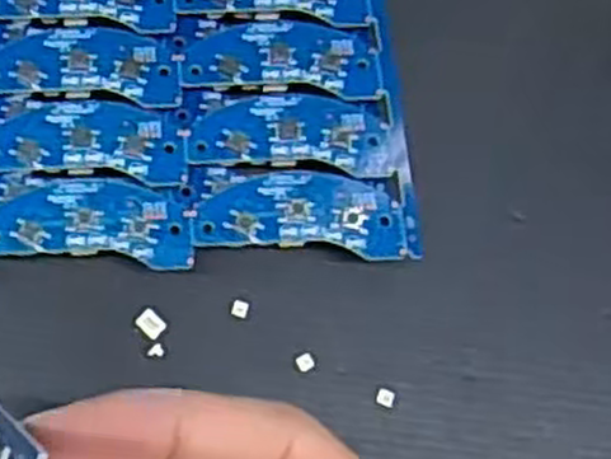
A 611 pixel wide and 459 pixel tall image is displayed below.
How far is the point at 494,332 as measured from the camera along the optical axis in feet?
1.06

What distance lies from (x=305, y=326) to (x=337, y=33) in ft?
0.31

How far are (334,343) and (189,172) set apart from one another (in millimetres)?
69

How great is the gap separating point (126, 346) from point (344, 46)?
0.392 feet

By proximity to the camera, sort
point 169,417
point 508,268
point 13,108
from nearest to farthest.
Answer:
point 169,417, point 13,108, point 508,268

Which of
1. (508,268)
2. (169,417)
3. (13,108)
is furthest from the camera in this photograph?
(508,268)

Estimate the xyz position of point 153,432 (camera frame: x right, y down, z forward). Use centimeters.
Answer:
(-2.6, 3.4, 16.4)

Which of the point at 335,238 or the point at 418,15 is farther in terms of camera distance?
the point at 418,15

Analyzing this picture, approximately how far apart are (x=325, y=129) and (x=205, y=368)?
3.28 inches

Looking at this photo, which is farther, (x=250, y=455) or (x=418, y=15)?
(x=418, y=15)

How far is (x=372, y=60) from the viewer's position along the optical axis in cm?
32.2

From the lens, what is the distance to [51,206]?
288mm

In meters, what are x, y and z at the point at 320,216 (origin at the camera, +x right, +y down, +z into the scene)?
(0.004, -0.004, 0.304)

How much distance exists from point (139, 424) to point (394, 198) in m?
0.16

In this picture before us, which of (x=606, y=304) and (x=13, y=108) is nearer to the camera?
(x=13, y=108)

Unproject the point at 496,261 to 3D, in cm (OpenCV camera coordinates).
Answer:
(5.9, 0.9, 32.8)

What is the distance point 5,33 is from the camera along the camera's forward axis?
0.992ft

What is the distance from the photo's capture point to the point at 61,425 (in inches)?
6.23

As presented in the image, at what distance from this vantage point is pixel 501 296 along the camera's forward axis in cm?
32.6

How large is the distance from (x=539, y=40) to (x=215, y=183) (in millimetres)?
129

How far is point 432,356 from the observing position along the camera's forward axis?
31.8 cm

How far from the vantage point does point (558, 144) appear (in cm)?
34.1

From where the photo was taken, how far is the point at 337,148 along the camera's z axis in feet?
1.02
